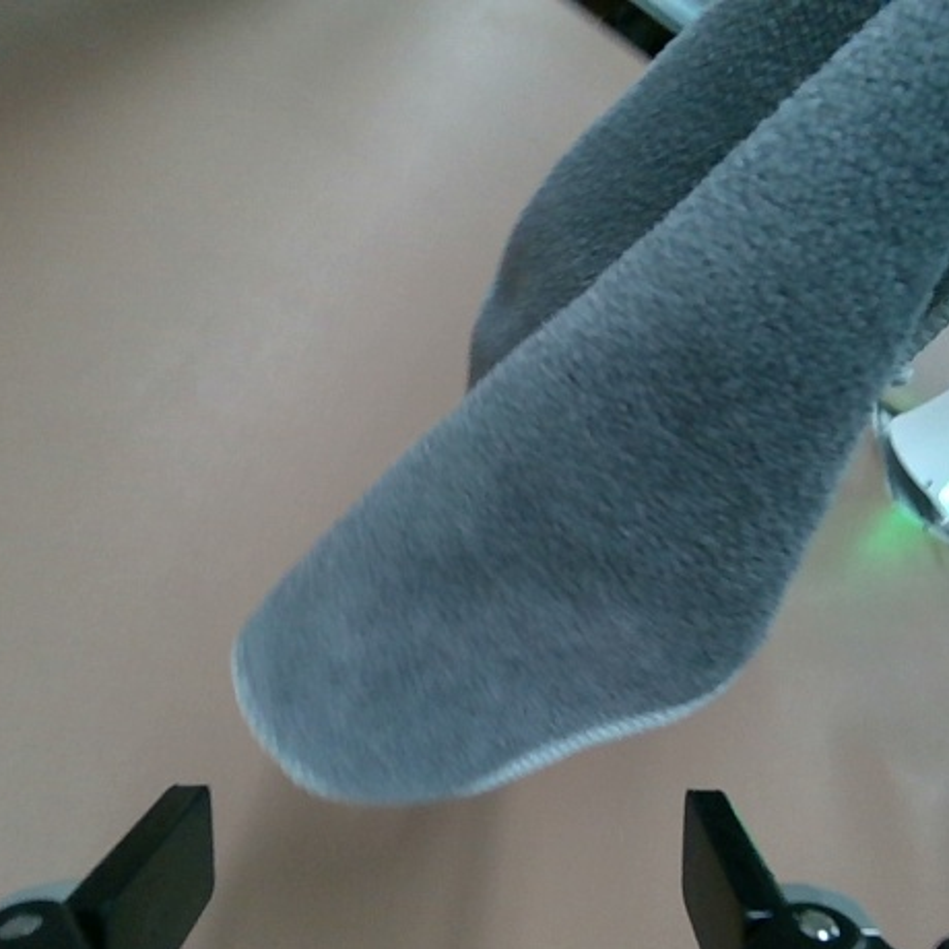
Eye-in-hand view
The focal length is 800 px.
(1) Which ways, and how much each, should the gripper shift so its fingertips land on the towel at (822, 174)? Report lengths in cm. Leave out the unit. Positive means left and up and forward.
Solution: (-6.9, +12.4, -0.8)
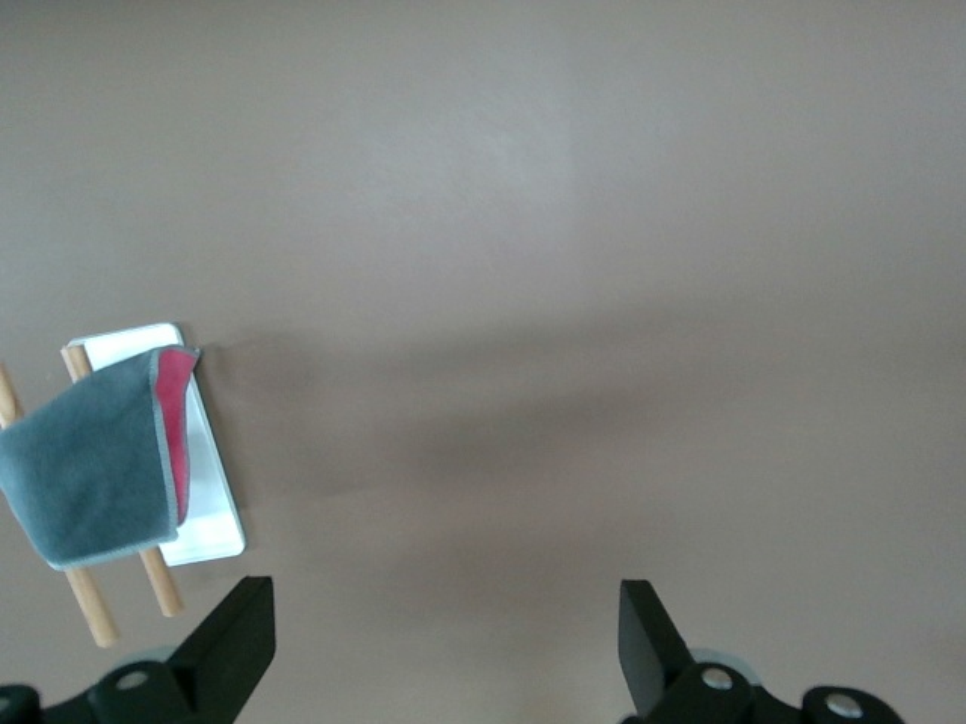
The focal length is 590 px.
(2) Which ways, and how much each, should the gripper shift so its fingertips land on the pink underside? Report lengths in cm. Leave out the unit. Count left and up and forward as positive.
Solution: (+25.2, +3.6, +32.8)
